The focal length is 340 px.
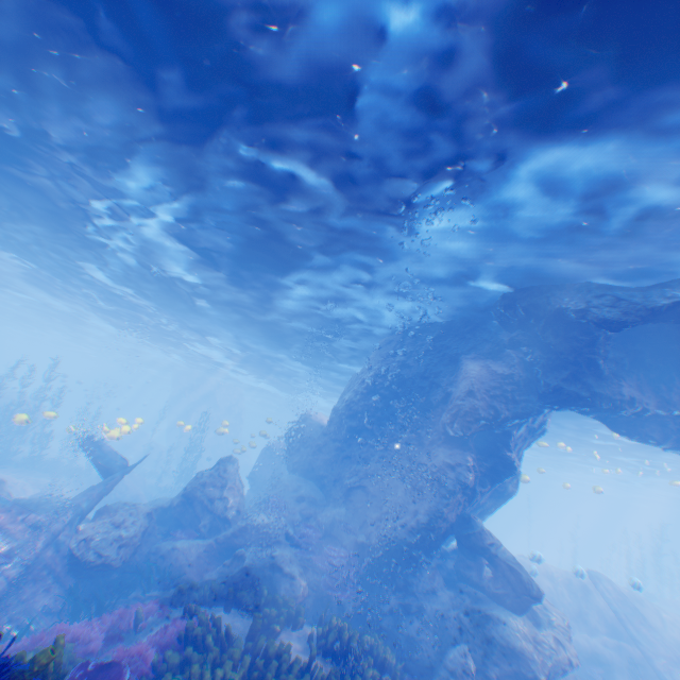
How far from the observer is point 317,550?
1418cm

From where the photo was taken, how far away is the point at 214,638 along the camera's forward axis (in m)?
7.31

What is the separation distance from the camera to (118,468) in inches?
640

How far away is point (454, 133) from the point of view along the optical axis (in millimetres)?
6809

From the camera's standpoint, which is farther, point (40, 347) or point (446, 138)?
point (40, 347)

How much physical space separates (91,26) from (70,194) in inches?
310

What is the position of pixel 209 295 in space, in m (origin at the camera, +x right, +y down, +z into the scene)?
(-7.17, -2.43, 18.72)

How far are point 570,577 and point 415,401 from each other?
56.5ft

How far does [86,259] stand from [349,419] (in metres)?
16.4

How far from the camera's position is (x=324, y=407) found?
4978cm

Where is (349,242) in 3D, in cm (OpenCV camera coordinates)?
(29, -316, 1106)

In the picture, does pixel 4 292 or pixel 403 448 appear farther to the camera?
pixel 4 292

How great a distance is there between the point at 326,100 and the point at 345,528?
14.5 meters

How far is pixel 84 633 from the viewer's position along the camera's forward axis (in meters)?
7.79

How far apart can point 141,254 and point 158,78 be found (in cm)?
1025

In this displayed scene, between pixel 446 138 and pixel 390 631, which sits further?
pixel 390 631

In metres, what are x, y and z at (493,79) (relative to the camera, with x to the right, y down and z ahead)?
(2.60, -4.42, 5.77)

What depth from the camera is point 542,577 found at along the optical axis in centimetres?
2081

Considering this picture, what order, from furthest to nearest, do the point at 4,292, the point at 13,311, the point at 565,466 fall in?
the point at 565,466, the point at 13,311, the point at 4,292

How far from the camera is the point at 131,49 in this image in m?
6.84

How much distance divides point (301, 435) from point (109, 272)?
1422cm

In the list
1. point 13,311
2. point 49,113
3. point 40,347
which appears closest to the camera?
point 49,113

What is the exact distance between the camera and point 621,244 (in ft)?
27.5
